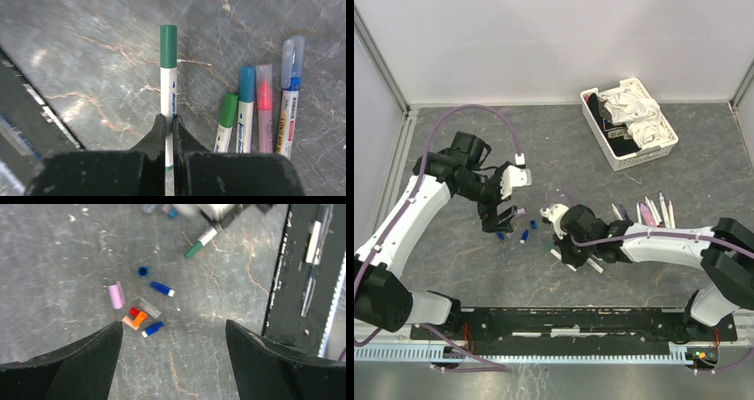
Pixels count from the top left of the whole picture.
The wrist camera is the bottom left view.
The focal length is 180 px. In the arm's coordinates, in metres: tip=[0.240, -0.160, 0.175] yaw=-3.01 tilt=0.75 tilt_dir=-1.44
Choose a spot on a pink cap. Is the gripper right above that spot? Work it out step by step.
Pink cap: at (116, 295)
Going straight down, the gripper lands at: (174, 300)
Offset right in the picture ≈ -0.093 m
Offset up in the picture ≈ 0.012 m
Picture right, in the arm's axes = (cos(yaw), sin(yaw)) = (cos(-3.01), sin(-3.01)) = (-0.991, -0.131)
Picture up, in the arm's axes = (-sin(yaw), cos(yaw)) = (0.131, -0.991)
Move = offset right × picture right + offset up × picture up = -0.093 × (-0.991, -0.131) + 0.012 × (0.131, -0.991) = (0.094, 0.000) m
Goal = tip + move = (0.240, -0.160) + (0.094, 0.000) = (0.334, -0.160) m
Distance to move = √(0.094² + 0.000²) = 0.094 m
Lined up (within 0.02 m)? 0.094 ≥ 0.02, so no
